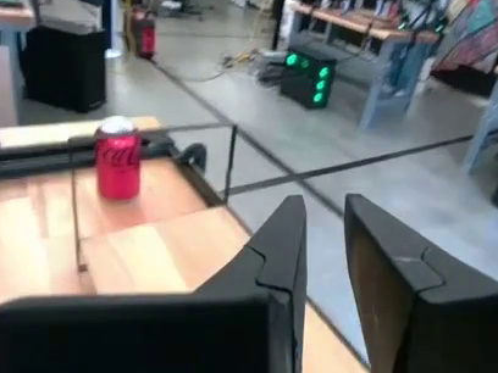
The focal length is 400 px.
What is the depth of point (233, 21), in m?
6.351
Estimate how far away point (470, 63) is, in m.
4.747
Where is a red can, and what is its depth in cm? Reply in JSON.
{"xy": [119, 142], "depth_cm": 57.1}
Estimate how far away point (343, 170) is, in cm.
283.4
